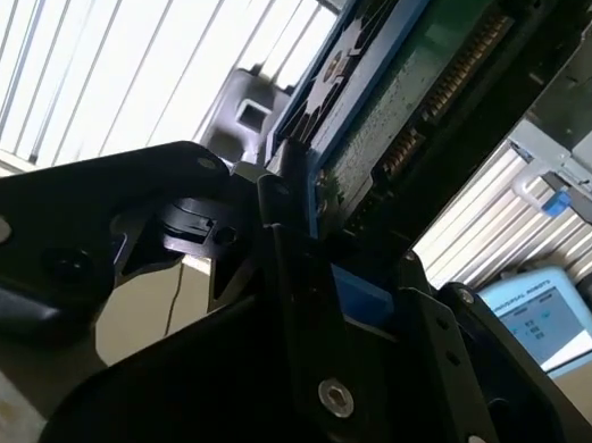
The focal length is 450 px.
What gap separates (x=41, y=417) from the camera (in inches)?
2.22

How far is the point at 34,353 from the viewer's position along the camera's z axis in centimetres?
6.2

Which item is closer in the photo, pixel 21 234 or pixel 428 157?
pixel 21 234

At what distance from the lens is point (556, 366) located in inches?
25.63

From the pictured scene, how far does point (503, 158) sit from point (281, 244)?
0.482 m

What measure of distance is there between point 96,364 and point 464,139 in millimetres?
80

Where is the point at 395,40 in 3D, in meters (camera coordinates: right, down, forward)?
(0.025, -0.046, 0.110)

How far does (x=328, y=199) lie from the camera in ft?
0.388

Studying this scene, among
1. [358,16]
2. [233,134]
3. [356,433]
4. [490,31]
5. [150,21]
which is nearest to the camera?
[356,433]

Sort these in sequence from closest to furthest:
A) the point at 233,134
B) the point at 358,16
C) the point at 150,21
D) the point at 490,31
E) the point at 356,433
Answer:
the point at 356,433 → the point at 490,31 → the point at 358,16 → the point at 150,21 → the point at 233,134

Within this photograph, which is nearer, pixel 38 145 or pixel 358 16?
pixel 358 16

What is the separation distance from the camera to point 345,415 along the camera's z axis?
6.3 cm

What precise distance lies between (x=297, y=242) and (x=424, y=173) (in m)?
0.033

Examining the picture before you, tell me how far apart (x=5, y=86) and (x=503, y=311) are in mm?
640

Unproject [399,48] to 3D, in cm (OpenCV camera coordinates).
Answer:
(2.6, -4.4, 11.2)

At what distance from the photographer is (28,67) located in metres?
0.451

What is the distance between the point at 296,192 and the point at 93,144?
0.448 metres

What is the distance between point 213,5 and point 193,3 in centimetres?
1.8

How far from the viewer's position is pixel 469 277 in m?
0.597

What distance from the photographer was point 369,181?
0.103m

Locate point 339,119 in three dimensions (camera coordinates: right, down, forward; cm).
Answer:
(1.2, -2.9, 12.8)

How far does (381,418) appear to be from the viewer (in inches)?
2.96

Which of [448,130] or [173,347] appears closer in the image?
[173,347]
